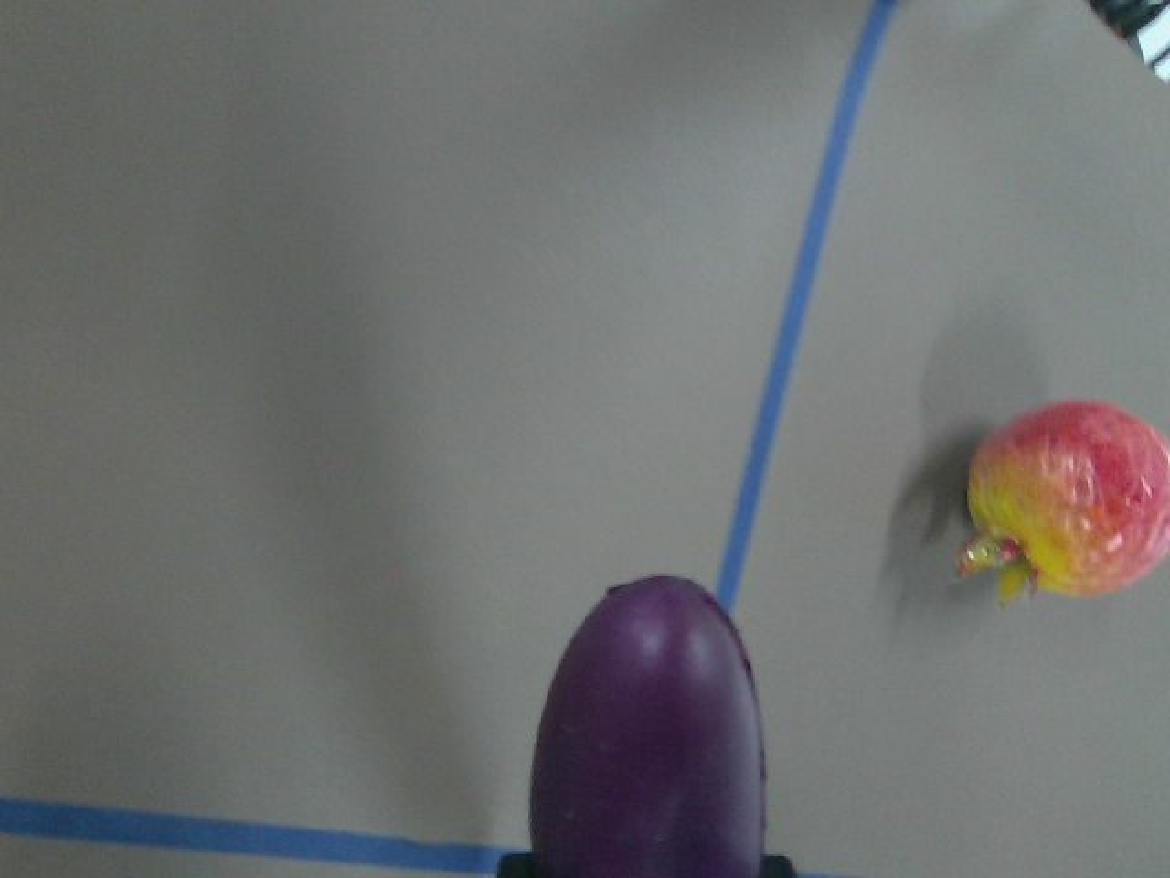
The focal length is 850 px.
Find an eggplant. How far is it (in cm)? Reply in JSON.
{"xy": [648, 760], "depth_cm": 13.4}
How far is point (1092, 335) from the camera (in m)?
0.389
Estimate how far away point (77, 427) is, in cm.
22.3
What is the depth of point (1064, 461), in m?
0.327
